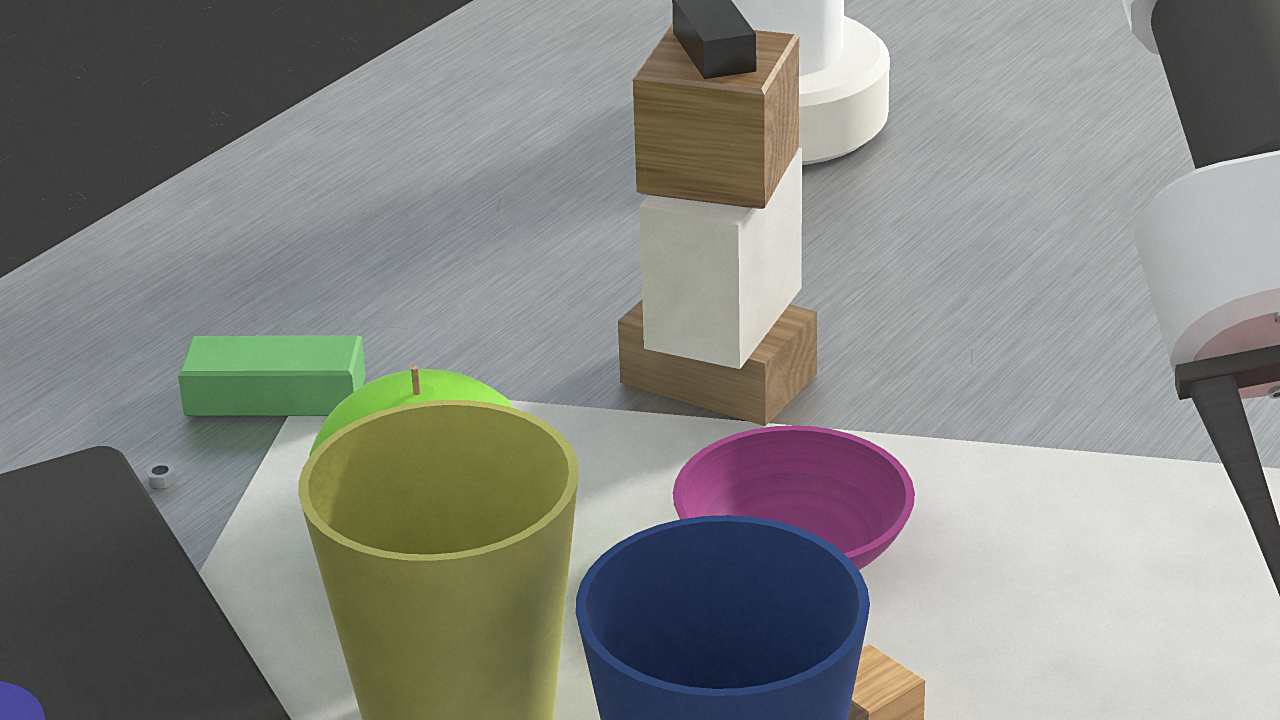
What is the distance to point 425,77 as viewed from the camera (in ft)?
4.09

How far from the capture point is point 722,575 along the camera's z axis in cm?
79.1

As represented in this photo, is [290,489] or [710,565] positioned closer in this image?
[710,565]

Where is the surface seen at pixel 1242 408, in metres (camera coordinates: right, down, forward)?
(0.166, 0.013, 0.723)

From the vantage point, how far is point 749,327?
968 millimetres

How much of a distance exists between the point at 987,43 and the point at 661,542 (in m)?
0.54

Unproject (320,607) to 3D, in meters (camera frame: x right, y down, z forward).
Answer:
(-0.110, 0.085, 0.900)

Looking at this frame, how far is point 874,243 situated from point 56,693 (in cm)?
41.4

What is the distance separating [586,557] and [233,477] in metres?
0.14

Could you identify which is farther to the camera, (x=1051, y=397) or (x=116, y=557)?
(x=1051, y=397)

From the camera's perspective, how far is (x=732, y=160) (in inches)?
36.82

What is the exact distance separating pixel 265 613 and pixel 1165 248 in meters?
0.34

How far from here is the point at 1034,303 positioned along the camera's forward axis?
105.6 cm

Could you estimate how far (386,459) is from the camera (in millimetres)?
825

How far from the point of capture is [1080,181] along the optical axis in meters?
1.14

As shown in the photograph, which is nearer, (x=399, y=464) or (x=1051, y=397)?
(x=399, y=464)

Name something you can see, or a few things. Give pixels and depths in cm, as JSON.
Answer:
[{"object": "block", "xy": [715, 37], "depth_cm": 92.0}, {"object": "cube", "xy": [716, 124], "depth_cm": 92.9}]

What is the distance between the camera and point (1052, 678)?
856 mm
